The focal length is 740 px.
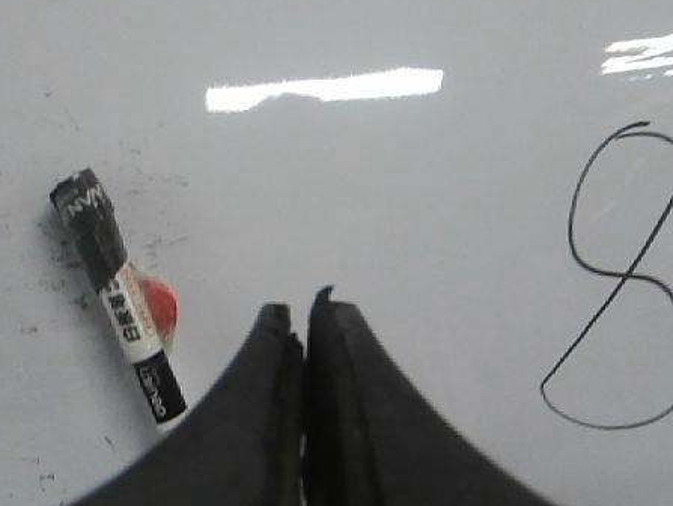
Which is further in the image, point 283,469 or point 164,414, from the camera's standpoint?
point 164,414

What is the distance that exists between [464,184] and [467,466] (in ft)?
0.961

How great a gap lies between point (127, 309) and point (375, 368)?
0.228m

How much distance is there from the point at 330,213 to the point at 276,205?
0.026 meters

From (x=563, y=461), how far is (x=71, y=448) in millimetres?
242

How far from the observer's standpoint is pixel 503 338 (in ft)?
1.238

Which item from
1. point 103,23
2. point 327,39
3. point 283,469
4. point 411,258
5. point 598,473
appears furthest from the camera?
point 598,473

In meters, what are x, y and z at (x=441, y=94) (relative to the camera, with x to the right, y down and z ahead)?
(0.050, -0.076, 0.350)

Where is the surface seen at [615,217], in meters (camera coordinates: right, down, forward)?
(0.141, -0.018, 0.381)

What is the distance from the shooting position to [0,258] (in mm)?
318

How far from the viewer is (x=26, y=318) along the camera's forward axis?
32.4cm

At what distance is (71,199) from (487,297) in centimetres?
20.2

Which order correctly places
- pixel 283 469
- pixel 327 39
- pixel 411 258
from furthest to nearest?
pixel 411 258 > pixel 327 39 > pixel 283 469

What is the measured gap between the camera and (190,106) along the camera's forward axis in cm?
32.4

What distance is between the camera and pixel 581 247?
0.380 m

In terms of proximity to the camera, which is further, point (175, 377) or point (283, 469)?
point (175, 377)

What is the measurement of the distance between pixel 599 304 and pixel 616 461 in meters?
0.083

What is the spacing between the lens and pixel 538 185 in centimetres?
37.0

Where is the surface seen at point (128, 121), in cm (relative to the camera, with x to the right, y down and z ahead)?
(-9.2, -5.8, 32.0)

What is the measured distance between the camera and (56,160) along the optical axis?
0.316 m

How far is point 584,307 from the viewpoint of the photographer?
0.385 m

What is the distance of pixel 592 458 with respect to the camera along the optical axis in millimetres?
398

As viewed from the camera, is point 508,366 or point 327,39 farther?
point 508,366
